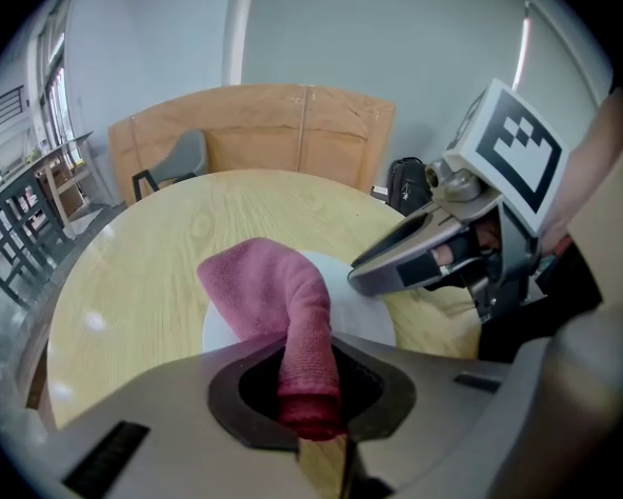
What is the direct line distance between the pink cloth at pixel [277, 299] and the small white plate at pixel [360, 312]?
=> around 0.079 m
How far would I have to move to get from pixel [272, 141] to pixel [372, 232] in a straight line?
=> around 0.751 m
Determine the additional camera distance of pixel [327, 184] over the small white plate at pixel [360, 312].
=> around 0.231 m
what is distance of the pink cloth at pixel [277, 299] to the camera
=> around 0.115 m
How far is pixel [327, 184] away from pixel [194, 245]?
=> around 0.315 m
